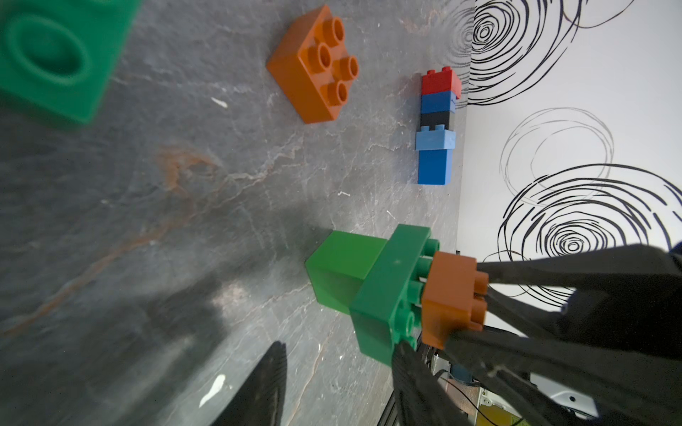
1. In the picture from the camera on the wrist, what's the up/down difference between the big oblong green brick located at <382, 309> and the gripper's direction line? Use centimeters. Use signs: + is down.
-1.3
2. Please tell me how far I should go up or down in the gripper's own frame to center on the green square brick located at <342, 261>. Use centimeters. Positive means down.
-0.9
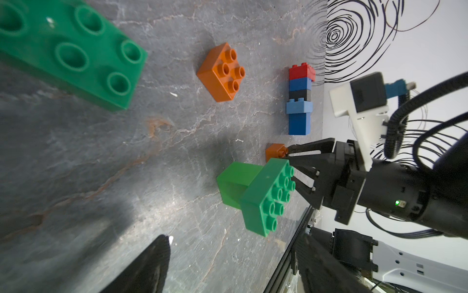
3. In the picture from the camera on the wrist, what's the up/down difference between the top orange-brown brick located at <221, 73> and the gripper's direction line? Use centimeters. Count down as positive.
-7.9
4. Please tell me how far I should go up or down in the gripper's own frame to center on the long green brick located at <59, 41>. Use centimeters. Count down as positive.
-9.4
